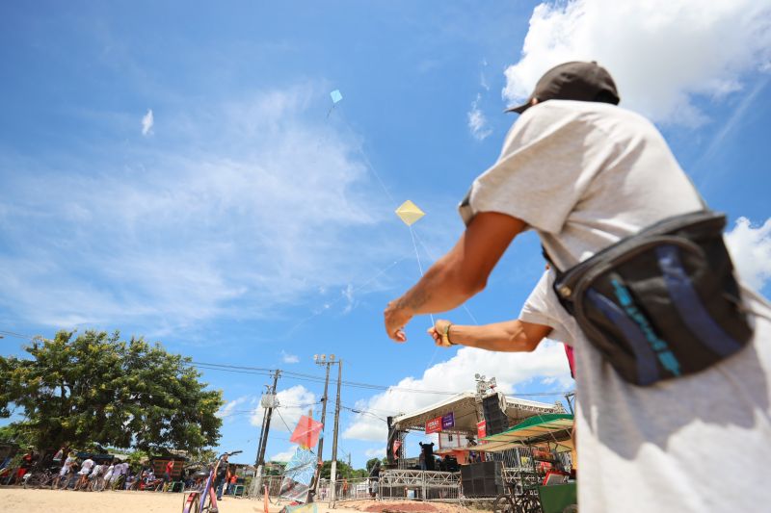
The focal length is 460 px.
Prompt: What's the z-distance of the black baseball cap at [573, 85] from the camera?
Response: 951 millimeters.

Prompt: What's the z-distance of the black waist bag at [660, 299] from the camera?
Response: 664 millimeters.

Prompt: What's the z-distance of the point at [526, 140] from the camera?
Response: 850 millimeters.

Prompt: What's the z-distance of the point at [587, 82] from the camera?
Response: 948 millimeters.

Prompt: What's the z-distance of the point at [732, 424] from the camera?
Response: 645 millimeters.

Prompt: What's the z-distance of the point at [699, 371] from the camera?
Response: 668 millimeters.

